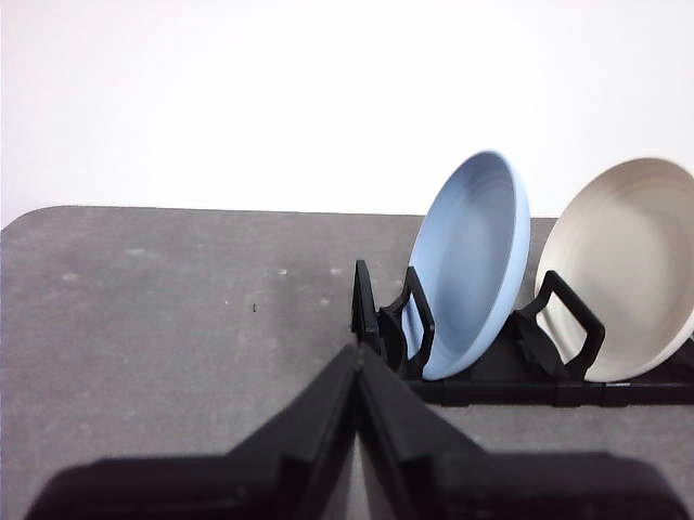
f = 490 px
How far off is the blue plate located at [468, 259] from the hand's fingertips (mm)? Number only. 350
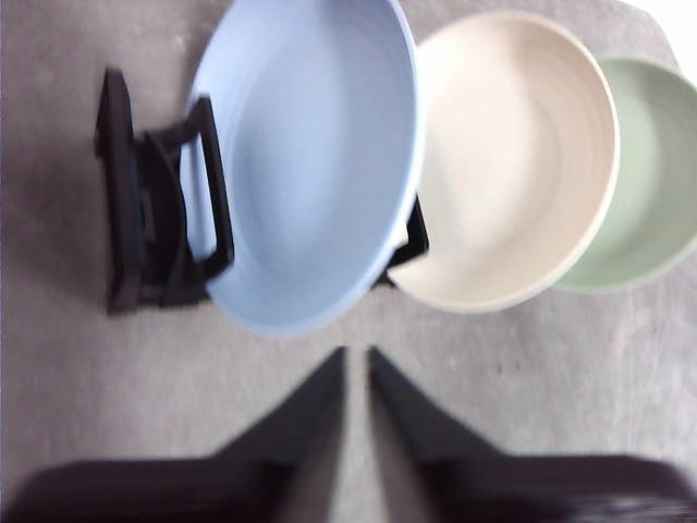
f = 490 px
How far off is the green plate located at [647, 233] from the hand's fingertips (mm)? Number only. 364
